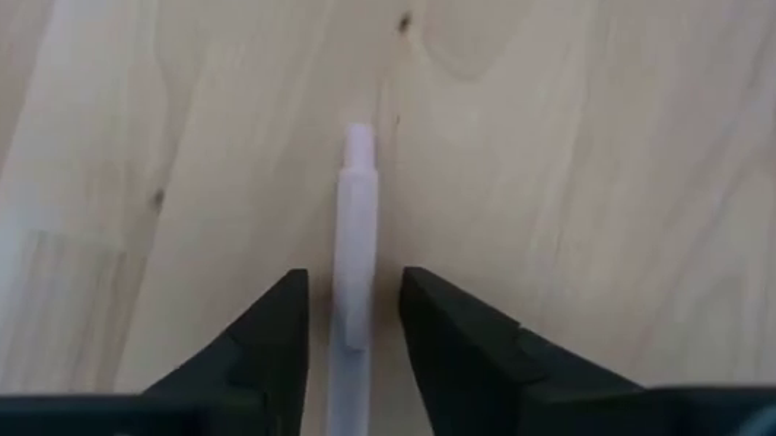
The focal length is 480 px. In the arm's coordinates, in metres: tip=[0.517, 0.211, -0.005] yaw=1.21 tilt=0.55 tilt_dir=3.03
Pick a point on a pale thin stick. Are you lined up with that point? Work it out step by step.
Pale thin stick: at (356, 235)
Going straight down, the gripper lands at: (364, 292)
Gap right in the image ≈ -0.001 m
Gap up in the image ≈ 0.012 m
Image right, in the arm's axes = (cos(yaw), sin(yaw)) = (cos(1.21), sin(1.21)) = (0.353, 0.936)
Image up, in the arm's axes = (-sin(yaw), cos(yaw)) = (-0.936, 0.353)
Move = gap right · image right + gap up · image up = -0.001 · (0.353, 0.936) + 0.012 · (-0.936, 0.353) = (-0.012, 0.003) m
Target = tip + move = (0.517, 0.211) + (-0.012, 0.003) = (0.505, 0.214) m
Length of the move = √((-0.012)² + 0.003²) = 0.012 m
Lined up (within 0.02 m)? 0.012 < 0.02, so yes
